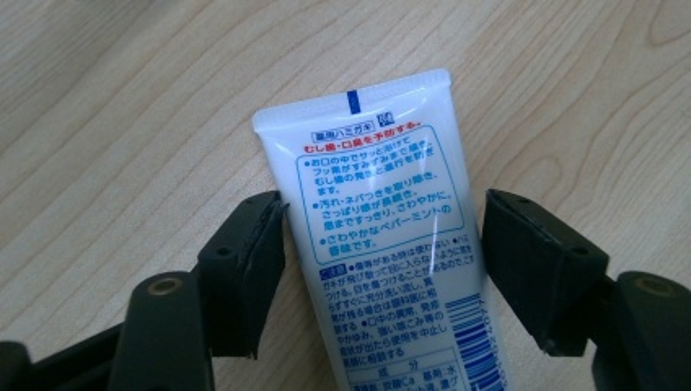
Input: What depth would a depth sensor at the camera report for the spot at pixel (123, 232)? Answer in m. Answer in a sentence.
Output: The spot at pixel (123, 232) sits about 0.109 metres away.
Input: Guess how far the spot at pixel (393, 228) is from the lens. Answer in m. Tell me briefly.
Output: Approximately 0.097 metres.
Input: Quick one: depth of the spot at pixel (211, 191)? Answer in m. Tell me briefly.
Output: 0.111 metres.
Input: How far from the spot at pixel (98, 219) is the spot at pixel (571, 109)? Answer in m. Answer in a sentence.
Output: I get 0.157 metres.
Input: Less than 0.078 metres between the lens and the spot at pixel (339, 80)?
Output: no
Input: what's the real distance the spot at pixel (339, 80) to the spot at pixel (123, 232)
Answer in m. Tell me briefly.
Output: ~0.083 metres
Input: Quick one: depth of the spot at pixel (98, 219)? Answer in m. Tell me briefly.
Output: About 0.109 metres.
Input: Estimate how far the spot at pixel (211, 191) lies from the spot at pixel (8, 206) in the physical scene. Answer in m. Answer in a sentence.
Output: They're about 0.062 metres apart.
